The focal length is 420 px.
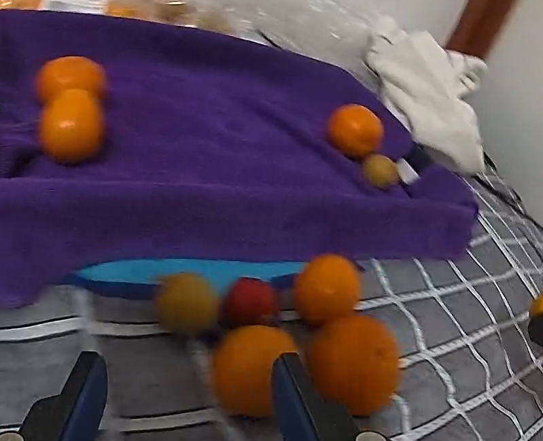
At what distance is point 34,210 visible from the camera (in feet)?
0.413

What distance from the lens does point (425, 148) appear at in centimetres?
42.8

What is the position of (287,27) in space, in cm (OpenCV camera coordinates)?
(2.5, -21.6, 43.5)

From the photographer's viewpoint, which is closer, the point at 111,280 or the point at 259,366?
the point at 259,366

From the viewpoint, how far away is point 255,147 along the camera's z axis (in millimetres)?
275

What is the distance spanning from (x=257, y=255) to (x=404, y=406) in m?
0.100

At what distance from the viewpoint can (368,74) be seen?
1.688ft

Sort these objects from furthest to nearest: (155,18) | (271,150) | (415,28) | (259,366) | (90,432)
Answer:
(415,28) → (155,18) → (271,150) → (259,366) → (90,432)

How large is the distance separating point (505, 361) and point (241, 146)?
228 millimetres

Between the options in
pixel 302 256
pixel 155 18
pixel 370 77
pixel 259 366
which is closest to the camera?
pixel 259 366

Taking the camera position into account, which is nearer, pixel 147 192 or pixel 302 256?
pixel 147 192

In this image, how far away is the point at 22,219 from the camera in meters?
0.124

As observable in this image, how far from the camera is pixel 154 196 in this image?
0.503ft

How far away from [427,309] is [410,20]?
0.559 m

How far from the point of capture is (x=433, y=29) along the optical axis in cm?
65.4

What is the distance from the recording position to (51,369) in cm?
11.8

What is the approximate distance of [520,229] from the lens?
43.7 cm

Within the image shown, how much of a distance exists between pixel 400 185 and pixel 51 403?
0.301 meters

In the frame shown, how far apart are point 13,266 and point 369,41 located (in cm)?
50.8

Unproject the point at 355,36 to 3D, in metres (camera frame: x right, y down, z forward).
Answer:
(0.115, -0.236, 0.497)

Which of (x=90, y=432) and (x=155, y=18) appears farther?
(x=155, y=18)

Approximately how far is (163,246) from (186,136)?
0.103m

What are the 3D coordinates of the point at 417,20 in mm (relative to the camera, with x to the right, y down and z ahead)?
(261, -337, 624)
